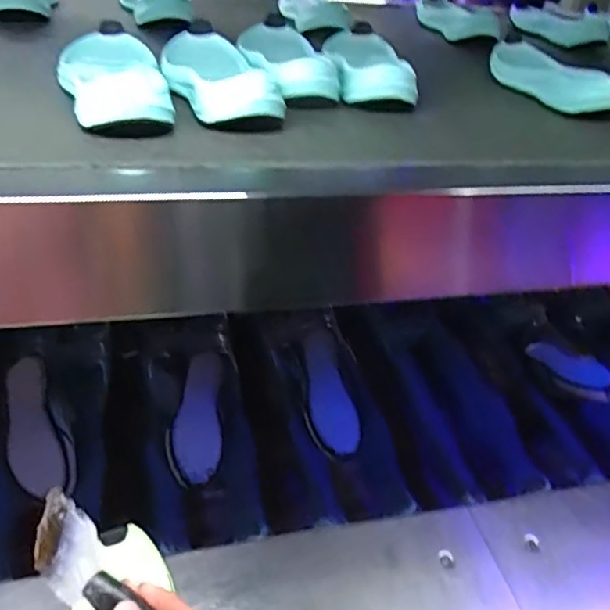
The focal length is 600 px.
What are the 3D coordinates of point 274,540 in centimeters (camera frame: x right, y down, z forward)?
(-3.4, 26.0, 66.6)

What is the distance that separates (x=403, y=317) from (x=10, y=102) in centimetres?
67.2

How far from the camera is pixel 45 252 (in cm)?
53.9

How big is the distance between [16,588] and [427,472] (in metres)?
0.59

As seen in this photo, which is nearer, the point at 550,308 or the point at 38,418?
the point at 38,418

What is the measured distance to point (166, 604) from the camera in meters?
0.30

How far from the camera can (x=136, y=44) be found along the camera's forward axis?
23.23 inches

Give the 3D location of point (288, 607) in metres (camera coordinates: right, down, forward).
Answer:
(-0.016, 0.299, 0.598)

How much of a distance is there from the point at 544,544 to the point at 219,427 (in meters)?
0.42

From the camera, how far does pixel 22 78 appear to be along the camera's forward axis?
22.46 inches

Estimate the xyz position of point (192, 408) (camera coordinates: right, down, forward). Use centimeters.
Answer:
(-14.8, 13.7, 79.7)

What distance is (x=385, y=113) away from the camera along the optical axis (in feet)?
1.89

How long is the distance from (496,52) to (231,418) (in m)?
0.59

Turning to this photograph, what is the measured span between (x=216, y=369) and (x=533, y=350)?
54.6 cm

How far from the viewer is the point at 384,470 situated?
37.87 inches

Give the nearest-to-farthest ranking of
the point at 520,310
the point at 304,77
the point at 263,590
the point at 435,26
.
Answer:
the point at 304,77, the point at 263,590, the point at 435,26, the point at 520,310

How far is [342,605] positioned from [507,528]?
0.23m

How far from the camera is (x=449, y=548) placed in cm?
67.6

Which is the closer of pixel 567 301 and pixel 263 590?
pixel 263 590

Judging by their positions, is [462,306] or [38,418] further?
[462,306]

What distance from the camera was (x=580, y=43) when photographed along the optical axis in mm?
936

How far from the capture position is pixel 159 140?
469mm

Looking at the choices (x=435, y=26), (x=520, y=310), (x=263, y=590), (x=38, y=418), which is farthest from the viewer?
(x=520, y=310)
